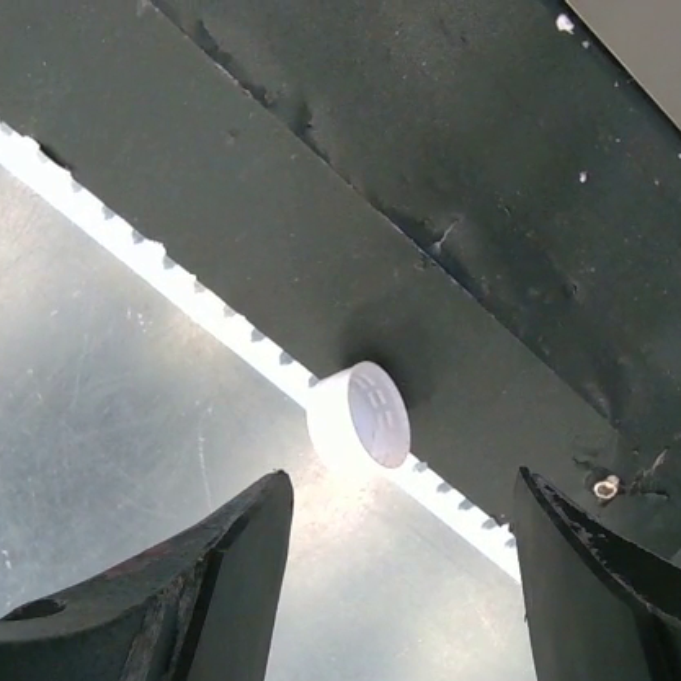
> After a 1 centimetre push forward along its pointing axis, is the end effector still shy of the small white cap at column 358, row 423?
Yes
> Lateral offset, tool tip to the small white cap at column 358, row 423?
Left 1.2 centimetres
